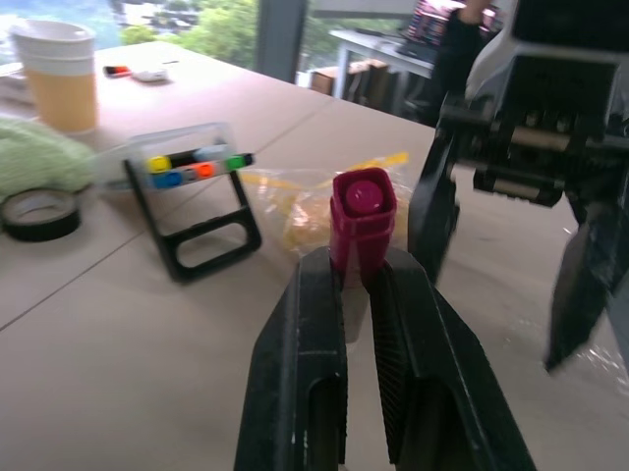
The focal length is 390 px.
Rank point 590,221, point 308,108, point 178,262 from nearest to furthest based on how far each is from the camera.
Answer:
point 590,221, point 178,262, point 308,108

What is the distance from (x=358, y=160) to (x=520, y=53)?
0.335 m

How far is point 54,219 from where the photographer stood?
277mm

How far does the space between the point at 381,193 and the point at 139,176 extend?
0.845 ft

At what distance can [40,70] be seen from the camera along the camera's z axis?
14.79 inches

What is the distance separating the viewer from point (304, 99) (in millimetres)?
638

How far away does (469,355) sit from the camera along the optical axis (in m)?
0.063

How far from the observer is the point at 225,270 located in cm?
29.0

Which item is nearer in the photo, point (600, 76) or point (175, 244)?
point (600, 76)

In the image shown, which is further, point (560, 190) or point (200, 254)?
point (200, 254)

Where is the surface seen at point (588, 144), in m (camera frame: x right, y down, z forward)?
(0.095, -0.032, 0.133)

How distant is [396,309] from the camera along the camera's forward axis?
73 mm

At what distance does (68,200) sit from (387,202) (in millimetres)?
297

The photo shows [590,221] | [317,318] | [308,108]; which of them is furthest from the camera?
[308,108]

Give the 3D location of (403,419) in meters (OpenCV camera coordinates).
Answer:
(0.014, 0.030, 0.063)

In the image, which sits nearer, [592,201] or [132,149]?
[592,201]

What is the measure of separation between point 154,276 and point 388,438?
0.240 m

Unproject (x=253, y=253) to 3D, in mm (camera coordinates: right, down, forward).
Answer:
(-49, 13, 310)

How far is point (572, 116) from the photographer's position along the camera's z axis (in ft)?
0.451

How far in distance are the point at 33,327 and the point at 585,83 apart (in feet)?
0.962

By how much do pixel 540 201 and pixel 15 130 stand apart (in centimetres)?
36.1

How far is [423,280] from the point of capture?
81mm

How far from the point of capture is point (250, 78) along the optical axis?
0.690 metres
